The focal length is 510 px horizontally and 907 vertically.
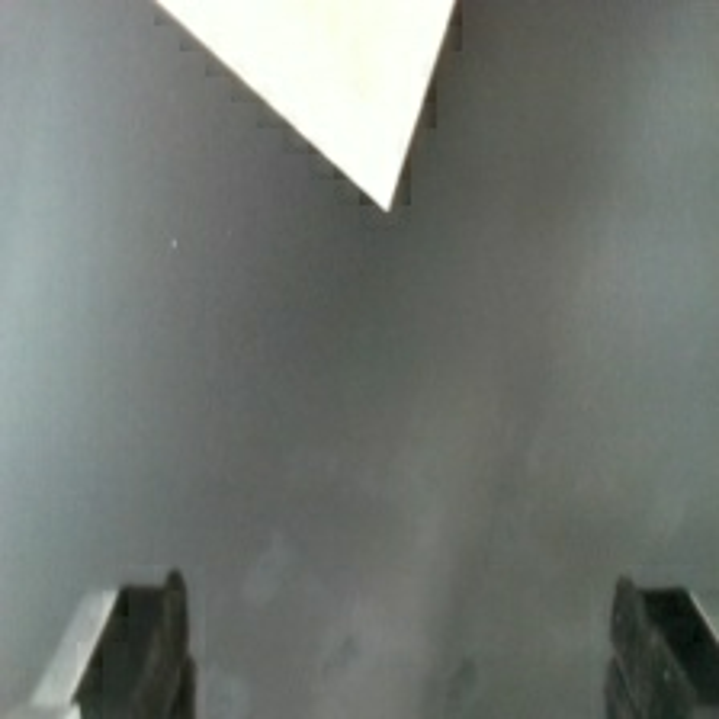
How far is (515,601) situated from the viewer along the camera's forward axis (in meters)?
0.164

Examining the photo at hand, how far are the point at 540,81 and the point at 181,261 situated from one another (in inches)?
3.83

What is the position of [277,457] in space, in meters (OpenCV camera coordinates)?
(-0.026, 0.017, 0.149)

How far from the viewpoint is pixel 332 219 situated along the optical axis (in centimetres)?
13.5

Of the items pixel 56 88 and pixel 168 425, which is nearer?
pixel 56 88

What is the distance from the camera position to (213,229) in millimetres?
134

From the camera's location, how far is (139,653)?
7.1 cm

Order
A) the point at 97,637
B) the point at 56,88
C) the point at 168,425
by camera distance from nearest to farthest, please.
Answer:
1. the point at 97,637
2. the point at 56,88
3. the point at 168,425

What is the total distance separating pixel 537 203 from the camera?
0.448ft

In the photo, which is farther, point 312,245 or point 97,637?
point 312,245

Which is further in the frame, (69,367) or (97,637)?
(69,367)

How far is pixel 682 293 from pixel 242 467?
0.129m

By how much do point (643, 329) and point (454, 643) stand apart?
0.079m

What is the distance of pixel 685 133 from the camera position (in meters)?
0.134

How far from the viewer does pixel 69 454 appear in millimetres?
145

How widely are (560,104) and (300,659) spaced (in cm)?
12.1

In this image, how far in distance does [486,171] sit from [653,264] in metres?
0.050

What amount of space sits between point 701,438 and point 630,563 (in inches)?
1.18

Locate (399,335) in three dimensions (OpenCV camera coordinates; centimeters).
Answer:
(1.0, -0.3, 14.3)

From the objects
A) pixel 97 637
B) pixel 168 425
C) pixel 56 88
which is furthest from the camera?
pixel 168 425

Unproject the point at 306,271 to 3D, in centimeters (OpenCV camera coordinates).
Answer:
(-1.6, -1.3, 13.8)

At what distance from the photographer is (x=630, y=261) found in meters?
0.141

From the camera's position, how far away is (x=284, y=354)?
0.142 meters
